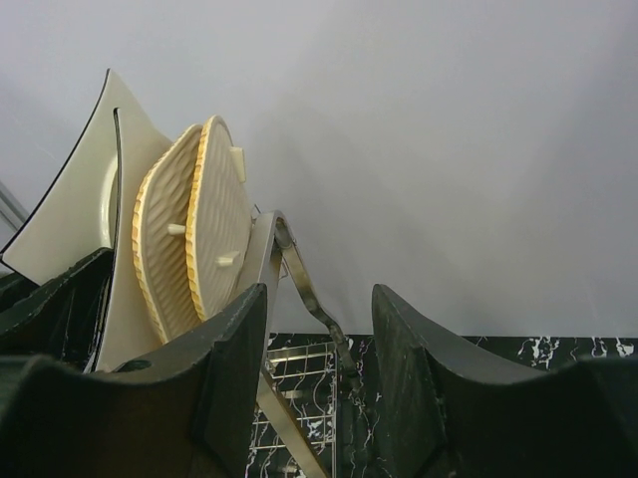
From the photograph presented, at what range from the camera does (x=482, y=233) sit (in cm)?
56.3

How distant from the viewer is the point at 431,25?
41.2cm

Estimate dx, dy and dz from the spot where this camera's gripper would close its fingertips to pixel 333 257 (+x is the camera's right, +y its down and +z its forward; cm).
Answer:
(1.9, 0.4, 51.1)

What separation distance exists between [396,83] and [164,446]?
0.47 meters

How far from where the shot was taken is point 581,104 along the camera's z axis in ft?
1.40

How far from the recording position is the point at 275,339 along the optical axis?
82.2 cm

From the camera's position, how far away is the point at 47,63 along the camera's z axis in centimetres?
53.7

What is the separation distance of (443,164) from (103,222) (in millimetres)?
399

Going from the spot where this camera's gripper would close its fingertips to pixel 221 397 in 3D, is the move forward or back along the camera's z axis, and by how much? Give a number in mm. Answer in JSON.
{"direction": "back", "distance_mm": 64}

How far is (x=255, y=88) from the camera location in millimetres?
497

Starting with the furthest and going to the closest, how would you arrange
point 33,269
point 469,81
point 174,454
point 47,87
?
point 47,87, point 469,81, point 33,269, point 174,454

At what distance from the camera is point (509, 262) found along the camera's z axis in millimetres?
585

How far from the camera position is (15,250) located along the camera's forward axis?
0.23m

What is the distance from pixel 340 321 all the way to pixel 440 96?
1.518 feet

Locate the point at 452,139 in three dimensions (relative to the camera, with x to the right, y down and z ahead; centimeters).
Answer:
(16.1, -12.9, 48.4)

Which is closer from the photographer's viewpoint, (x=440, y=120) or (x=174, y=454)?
(x=174, y=454)

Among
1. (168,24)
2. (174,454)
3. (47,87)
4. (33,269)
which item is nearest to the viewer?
(174,454)

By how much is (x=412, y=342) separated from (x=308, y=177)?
1.618 feet

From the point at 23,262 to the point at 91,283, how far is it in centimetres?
4.3

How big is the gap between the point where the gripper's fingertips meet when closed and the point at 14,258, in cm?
19.5

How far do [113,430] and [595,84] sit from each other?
51.9cm

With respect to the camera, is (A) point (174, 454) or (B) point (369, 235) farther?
(B) point (369, 235)

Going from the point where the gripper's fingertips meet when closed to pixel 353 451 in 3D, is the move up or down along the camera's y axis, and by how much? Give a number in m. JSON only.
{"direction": "down", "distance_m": 0.304}

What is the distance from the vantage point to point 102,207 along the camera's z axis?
0.28m

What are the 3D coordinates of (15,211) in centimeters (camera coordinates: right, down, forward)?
(-59.4, -6.1, 74.5)

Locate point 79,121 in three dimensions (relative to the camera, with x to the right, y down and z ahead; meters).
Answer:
(-0.372, -0.185, 0.590)
